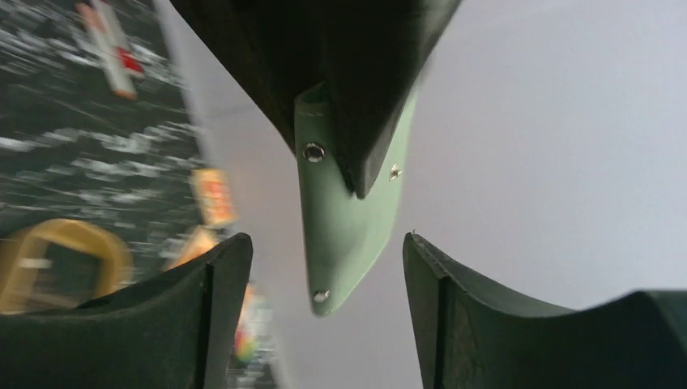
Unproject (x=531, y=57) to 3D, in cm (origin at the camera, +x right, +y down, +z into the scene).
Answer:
(33.6, -25.2, 62.6)

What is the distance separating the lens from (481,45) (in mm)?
632

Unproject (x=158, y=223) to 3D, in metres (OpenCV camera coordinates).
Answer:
(-0.284, 0.038, 0.534)

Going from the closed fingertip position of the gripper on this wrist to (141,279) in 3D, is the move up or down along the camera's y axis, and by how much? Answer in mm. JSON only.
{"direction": "down", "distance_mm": 94}

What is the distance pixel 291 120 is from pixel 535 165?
679 mm

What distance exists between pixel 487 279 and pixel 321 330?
750 millimetres

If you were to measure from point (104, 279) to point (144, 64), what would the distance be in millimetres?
375

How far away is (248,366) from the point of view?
26.92 inches

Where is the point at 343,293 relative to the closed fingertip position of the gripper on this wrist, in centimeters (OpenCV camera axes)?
(0.8, 2.3, 0.0)

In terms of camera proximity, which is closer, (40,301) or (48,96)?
(40,301)

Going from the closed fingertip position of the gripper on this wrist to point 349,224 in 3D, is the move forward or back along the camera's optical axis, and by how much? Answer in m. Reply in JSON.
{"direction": "back", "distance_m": 0.021}

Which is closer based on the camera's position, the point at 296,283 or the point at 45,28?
the point at 45,28

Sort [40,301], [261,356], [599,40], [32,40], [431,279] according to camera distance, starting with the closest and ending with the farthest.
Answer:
[431,279], [40,301], [32,40], [599,40], [261,356]

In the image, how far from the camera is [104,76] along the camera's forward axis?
1.614 ft

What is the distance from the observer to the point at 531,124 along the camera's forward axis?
0.649 metres

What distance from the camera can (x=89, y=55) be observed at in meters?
0.475

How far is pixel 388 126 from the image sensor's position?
0.084 m

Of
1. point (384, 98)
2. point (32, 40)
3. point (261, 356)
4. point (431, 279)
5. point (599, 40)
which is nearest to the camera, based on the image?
point (384, 98)

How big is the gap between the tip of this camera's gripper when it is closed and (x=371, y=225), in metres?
0.021

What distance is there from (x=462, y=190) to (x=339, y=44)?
0.663m

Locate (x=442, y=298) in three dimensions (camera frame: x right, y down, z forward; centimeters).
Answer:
(2.5, 2.6, 9.1)

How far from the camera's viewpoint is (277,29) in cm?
8.2

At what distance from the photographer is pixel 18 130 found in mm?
364

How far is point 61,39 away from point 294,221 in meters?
0.465

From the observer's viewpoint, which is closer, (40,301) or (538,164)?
(40,301)

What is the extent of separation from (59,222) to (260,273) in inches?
17.93

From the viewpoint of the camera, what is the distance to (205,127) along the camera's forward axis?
0.716 metres
